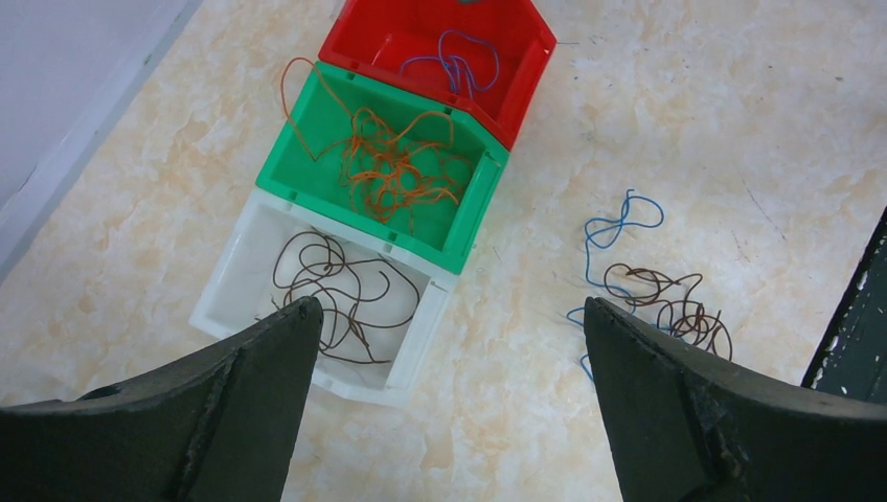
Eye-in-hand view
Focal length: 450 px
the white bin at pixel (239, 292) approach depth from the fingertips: 5.6 inches
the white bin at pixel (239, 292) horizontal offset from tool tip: 7.2 inches left
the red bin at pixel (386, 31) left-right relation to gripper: left
